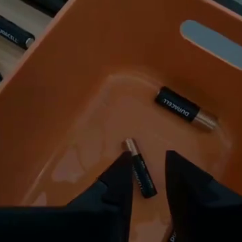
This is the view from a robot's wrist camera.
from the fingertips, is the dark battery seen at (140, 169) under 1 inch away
no

